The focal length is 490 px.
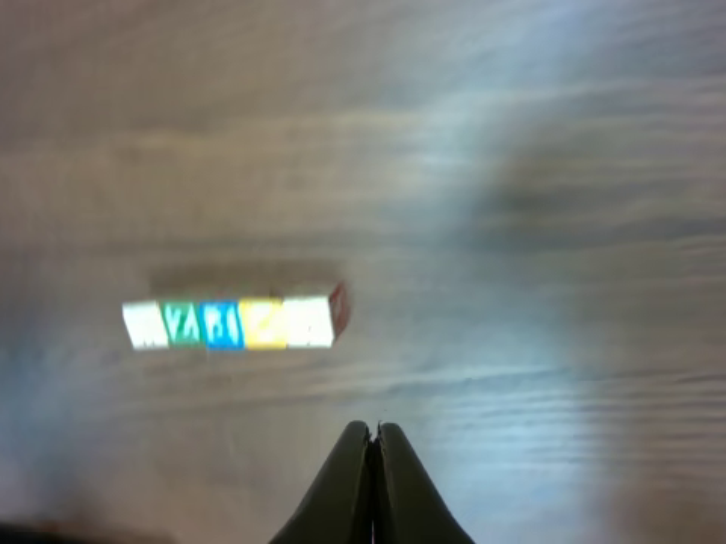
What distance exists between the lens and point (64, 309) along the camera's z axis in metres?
0.399

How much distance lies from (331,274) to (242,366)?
0.107 meters

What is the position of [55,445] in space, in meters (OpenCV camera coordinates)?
(-0.285, 0.160, 0.455)

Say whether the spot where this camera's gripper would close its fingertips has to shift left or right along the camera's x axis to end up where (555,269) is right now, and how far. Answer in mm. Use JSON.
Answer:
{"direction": "right", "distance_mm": 110}

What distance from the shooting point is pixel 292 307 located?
303 millimetres

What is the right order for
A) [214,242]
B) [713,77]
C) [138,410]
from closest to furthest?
[713,77] → [214,242] → [138,410]

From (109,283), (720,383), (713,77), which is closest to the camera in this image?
(713,77)

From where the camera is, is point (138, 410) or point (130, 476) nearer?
point (138, 410)

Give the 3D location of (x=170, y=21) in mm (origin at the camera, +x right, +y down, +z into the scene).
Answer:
(-118, -154, 300)

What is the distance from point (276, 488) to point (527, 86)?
34.3cm

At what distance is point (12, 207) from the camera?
381 mm

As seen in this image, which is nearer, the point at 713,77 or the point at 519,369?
the point at 713,77

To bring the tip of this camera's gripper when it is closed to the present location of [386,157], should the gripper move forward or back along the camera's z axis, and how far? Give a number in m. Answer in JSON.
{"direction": "forward", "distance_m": 0.194}

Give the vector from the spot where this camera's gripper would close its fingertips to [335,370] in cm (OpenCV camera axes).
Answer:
(-2.1, 3.5, 24.9)

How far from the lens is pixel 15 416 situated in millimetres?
459

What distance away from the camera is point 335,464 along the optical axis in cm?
7.4

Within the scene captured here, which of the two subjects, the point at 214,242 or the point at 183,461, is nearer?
the point at 214,242

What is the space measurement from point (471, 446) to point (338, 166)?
206 mm

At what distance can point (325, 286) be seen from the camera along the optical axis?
32.6 centimetres

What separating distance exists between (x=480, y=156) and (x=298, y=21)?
129 mm

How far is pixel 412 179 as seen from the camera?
0.946 ft

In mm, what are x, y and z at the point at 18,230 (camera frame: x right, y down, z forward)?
(-271, -33, 387)

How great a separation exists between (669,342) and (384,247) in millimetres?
173

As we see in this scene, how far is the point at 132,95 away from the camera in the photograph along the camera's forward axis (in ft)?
1.060

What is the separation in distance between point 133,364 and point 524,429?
301 millimetres

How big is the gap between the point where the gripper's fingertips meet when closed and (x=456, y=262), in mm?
213

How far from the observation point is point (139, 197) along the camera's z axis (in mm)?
346
